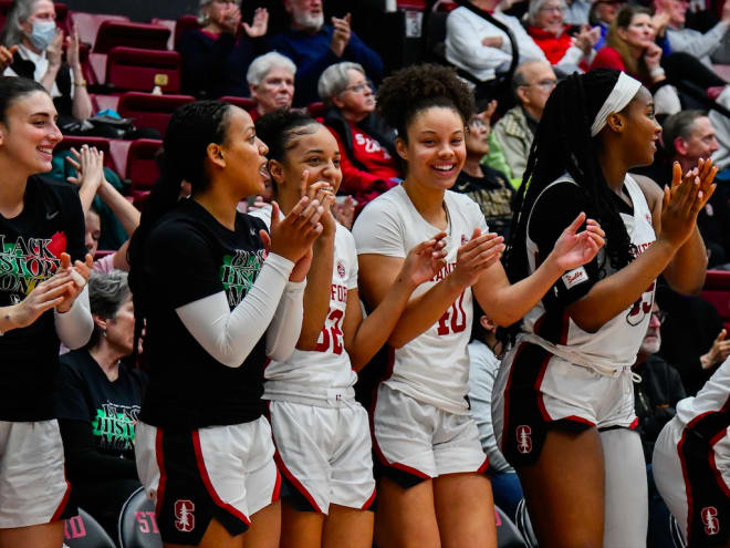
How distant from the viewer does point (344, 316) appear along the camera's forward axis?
21.1 ft

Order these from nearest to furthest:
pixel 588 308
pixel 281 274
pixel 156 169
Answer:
1. pixel 281 274
2. pixel 588 308
3. pixel 156 169

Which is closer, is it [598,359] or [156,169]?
[598,359]

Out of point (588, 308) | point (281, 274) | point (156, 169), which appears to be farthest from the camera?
point (156, 169)

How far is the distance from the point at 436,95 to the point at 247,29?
783cm

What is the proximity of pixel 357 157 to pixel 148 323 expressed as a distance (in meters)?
6.24

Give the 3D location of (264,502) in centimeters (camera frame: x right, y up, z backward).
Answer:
(-26, -59, -555)

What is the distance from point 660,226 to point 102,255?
3519mm

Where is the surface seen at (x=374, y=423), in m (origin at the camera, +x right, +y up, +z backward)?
(0.03, -0.46, -6.54)

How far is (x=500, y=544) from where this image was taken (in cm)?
780

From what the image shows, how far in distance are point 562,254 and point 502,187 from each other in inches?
219

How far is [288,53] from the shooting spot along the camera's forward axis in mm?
14799

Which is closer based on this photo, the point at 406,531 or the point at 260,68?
the point at 406,531

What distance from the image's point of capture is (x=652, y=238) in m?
6.79

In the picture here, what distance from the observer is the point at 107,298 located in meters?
7.98

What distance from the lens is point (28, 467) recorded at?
5848 millimetres

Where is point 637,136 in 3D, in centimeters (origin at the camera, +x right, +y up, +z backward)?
(85, 43, -671)

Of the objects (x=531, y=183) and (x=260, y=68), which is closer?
(x=531, y=183)

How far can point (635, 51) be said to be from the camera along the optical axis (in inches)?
611

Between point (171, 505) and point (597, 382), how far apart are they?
5.65 ft

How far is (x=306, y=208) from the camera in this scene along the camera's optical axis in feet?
17.5

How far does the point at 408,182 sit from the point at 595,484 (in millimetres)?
1175

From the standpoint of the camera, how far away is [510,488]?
854cm
